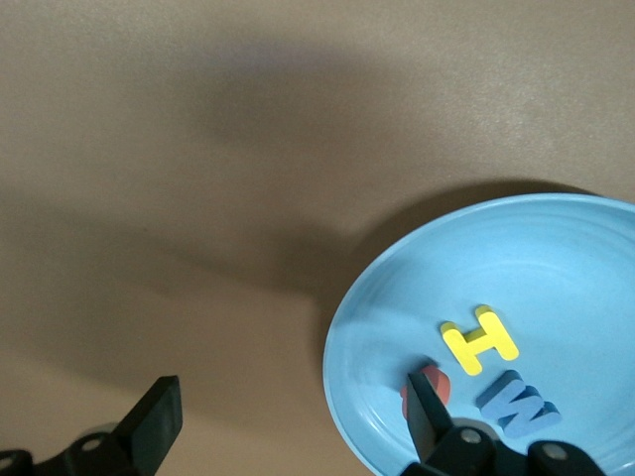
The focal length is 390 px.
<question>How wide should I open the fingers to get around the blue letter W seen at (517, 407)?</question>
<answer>Approximately 3.6 centimetres.</answer>
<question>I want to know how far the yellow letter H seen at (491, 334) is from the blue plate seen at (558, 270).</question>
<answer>Close to 4.5 centimetres.</answer>
